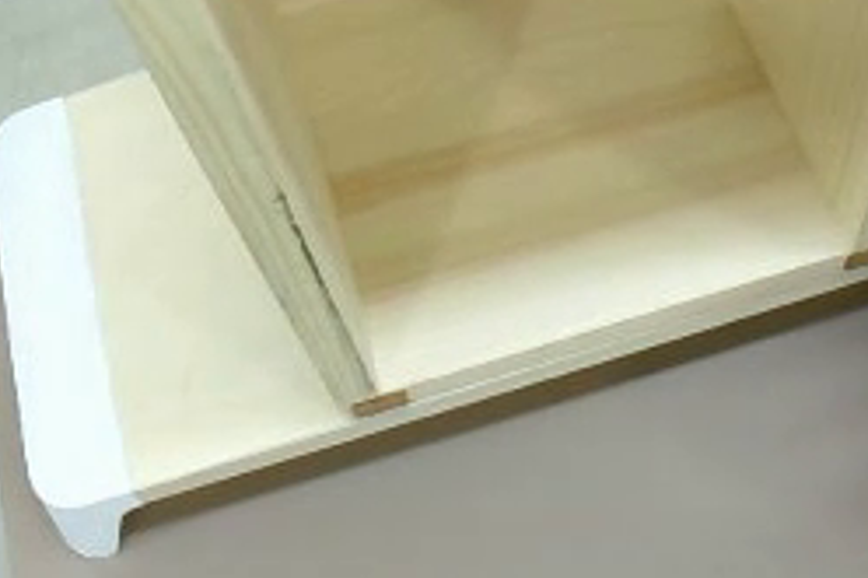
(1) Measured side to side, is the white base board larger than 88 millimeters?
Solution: no
